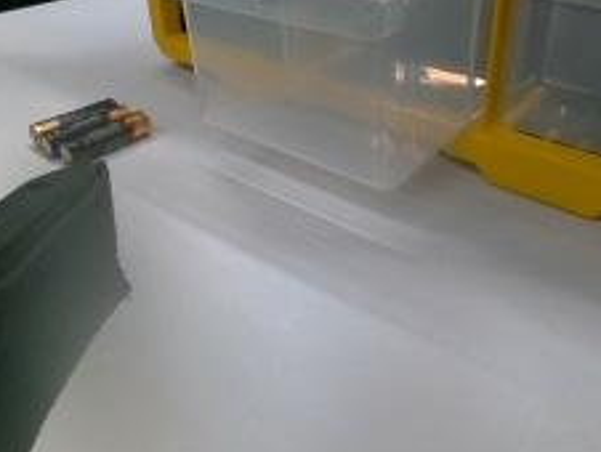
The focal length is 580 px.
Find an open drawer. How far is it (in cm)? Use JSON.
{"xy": [333, 49], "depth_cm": 21.6}
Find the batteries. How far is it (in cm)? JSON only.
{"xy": [91, 128], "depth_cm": 30.9}
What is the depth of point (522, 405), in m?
0.170
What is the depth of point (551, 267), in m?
0.226
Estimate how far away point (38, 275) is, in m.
0.069
